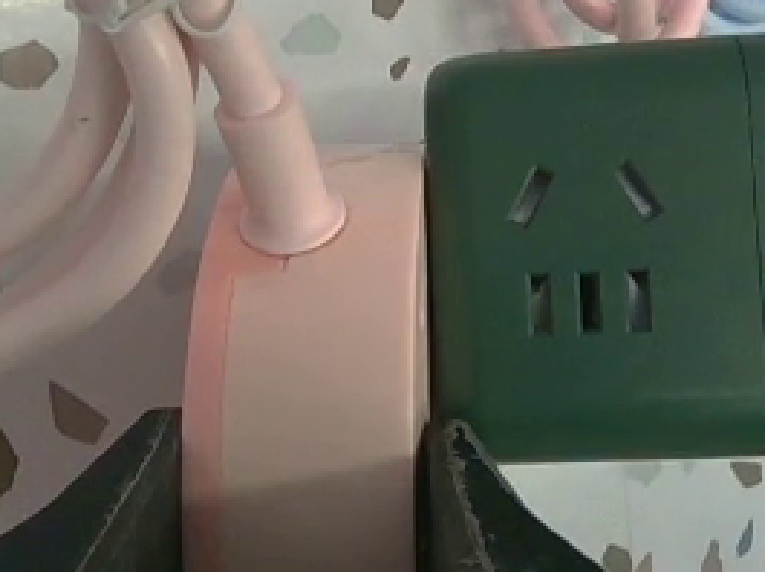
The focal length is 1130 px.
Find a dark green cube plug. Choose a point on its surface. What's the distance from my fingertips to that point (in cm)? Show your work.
Where the fingertips would meet: pixel (305, 435), depth ≈ 14.8 cm
Dark green cube plug: pixel (648, 218), depth ≈ 14.5 cm
Ahead = object depth - fingertip depth = 14.5 - 14.8 = -0.3 cm
Right of the fingertips ≈ 4.4 cm
Down from the fingertips ≈ -2.8 cm
Distance = √(ahead² + right² + down²) = √((-0.3)² + 4.4² + (-2.8)²) = 5.2 cm
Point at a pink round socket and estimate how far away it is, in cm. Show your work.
Location: (307, 348)
Edge pixels: (186, 485), (414, 480)
Size in the image = √((414 - 186)² + (485 - 480)²) = 228 px
Real size ≈ 2.6 cm
Distance from the camera = focal length × real size / size in the image = 1130 × 2.6 / 228 = 12.9 cm
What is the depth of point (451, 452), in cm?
12.6
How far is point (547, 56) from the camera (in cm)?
15.3
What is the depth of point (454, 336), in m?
0.146
